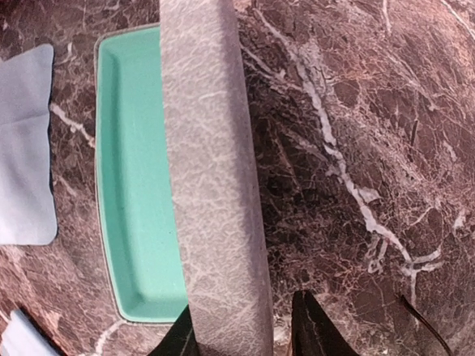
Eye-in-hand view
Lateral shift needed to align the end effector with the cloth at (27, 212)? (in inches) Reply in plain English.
From here, 5.9 inches to the left.

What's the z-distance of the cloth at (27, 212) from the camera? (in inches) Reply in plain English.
Close to 5.5 inches.

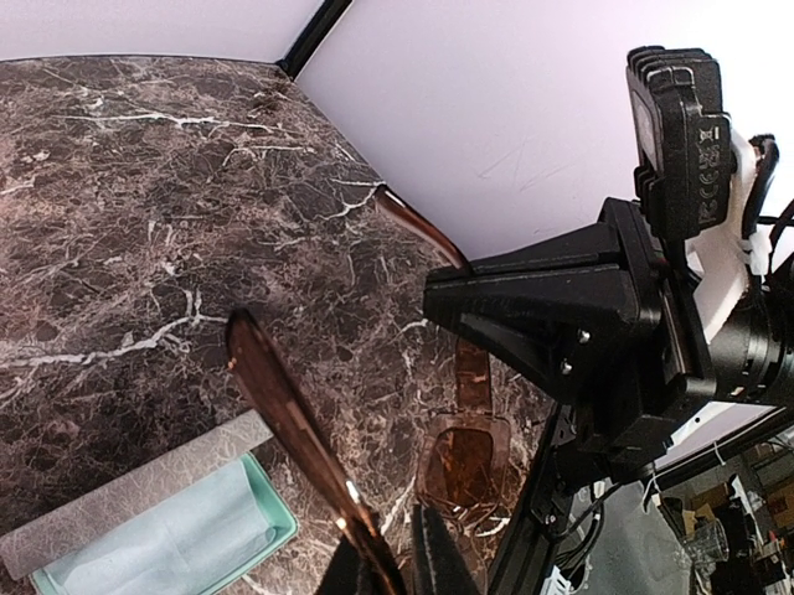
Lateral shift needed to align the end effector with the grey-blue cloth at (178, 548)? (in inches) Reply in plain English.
From here, 4.8 inches to the left.

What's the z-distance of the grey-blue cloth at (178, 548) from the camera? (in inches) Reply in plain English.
Close to 7.7 inches.

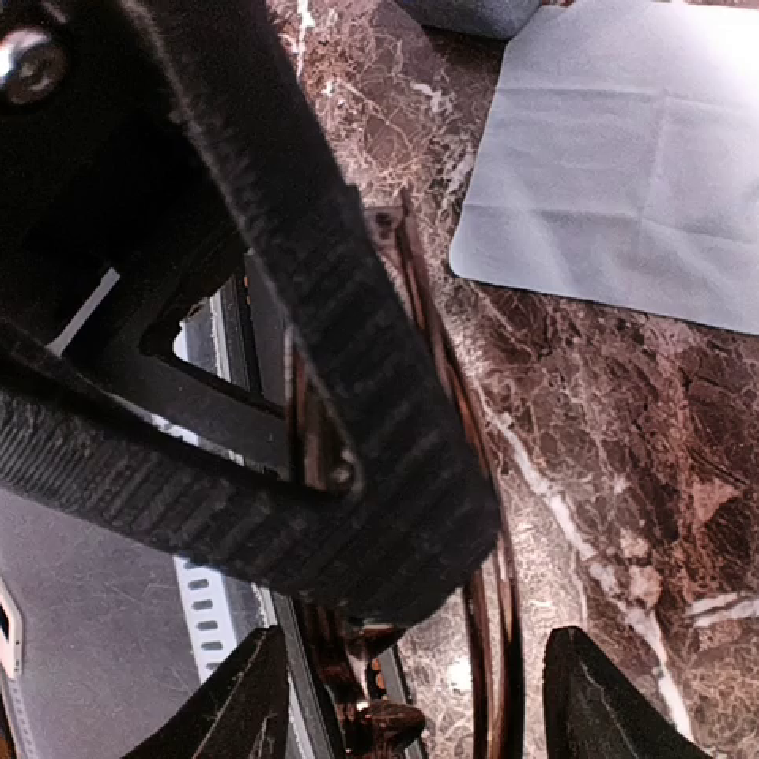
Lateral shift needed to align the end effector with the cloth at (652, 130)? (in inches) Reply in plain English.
From here, 3.4 inches to the right.

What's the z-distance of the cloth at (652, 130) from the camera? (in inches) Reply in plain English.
Close to 6.8 inches.

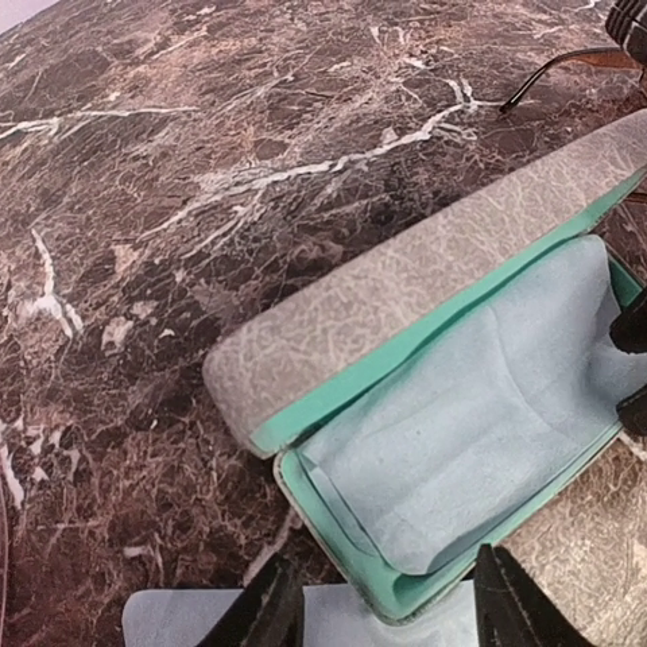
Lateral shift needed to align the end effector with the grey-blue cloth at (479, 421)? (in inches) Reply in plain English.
From here, 1.2 inches to the right.

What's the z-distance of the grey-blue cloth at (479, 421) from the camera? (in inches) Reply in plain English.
Close to 6.1 inches.

